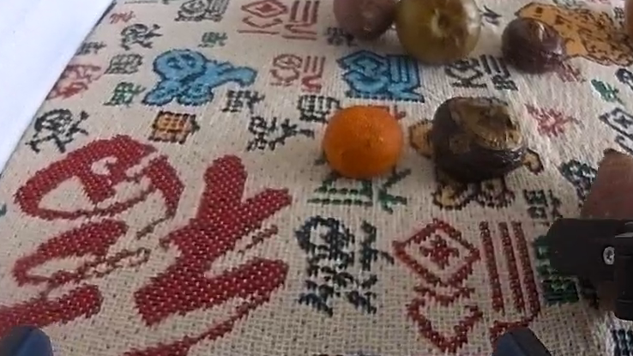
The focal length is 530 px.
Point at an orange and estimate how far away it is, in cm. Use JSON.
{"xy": [363, 140], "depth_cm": 20.6}
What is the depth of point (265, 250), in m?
0.192
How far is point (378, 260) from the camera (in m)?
0.186
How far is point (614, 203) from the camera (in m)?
0.153
